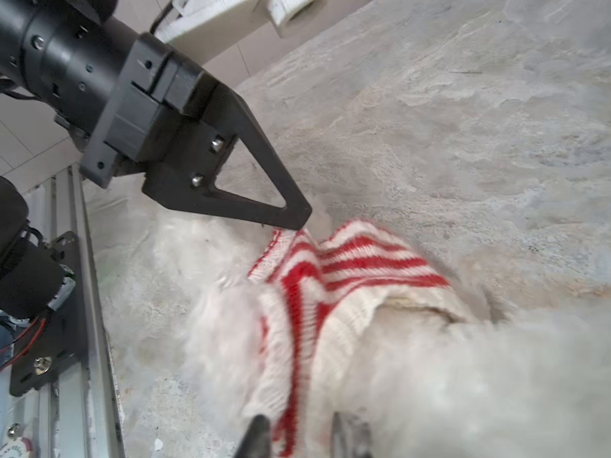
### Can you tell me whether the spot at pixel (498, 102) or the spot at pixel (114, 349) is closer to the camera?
spot at pixel (114, 349)

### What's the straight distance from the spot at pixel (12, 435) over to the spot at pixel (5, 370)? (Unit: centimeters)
8.1

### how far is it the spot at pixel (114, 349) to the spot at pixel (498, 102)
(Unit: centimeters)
44.6

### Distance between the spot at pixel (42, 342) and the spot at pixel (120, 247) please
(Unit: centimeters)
11.9

